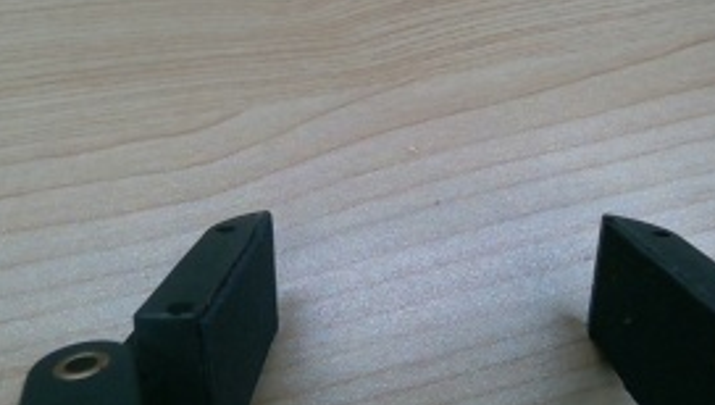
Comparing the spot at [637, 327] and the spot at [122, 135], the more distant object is the spot at [122, 135].
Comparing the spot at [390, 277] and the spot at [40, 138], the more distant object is the spot at [40, 138].
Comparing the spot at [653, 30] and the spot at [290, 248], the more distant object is the spot at [653, 30].
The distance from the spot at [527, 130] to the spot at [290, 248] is 6.0 centimeters.
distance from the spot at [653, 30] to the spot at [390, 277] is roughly 9.9 centimeters
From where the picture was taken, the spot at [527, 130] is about 13.1 centimeters away.
